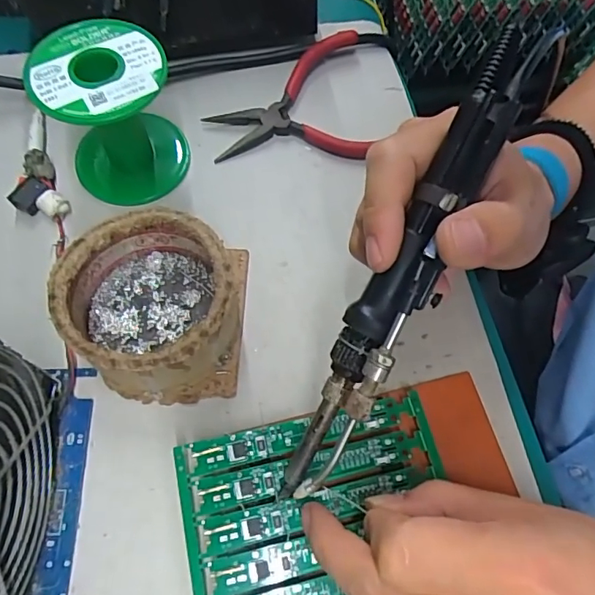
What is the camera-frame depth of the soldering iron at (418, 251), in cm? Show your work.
Edges: (547, 32), (289, 497)
Physical size parallel to the image plane ≈ 21.5 cm
Size in pixels = sqrt((547 - 289)^2 + (497 - 32)^2) = 532 px
Focal length ≈ 490 px
Depth = focal length * physical size / size in pixels = 490 * 21.5 / 532 = 19.8 cm
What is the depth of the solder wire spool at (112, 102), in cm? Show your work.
Edges: (67, 25), (168, 194)
Physical size parallel to the image plane ≈ 11.1 cm
Size in pixels = sqrt((168 - 67)^2 + (194 - 25)^2) = 197 px
Depth = focal length * physical size / size in pixels = 490 * 11.1 / 197 = 27.6 cm
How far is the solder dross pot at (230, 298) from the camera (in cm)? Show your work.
Edges: (47, 303), (245, 303)
Physical size parallel to the image plane ≈ 10.0 cm
Size in pixels = 245 - 47 = 198 px
Depth = focal length * physical size / size in pixels = 490 * 10.0 / 198 = 24.7 cm
